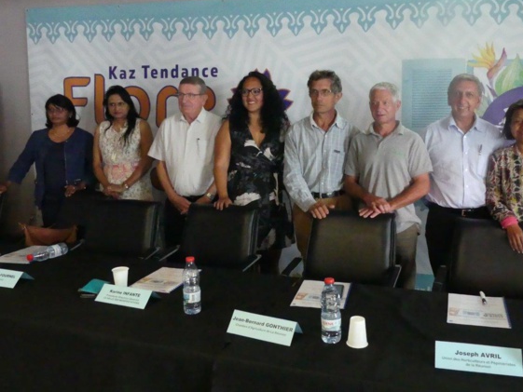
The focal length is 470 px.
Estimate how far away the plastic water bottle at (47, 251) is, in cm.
229.1
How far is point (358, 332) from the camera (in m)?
1.408
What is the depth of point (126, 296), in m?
1.752
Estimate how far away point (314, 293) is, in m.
1.796
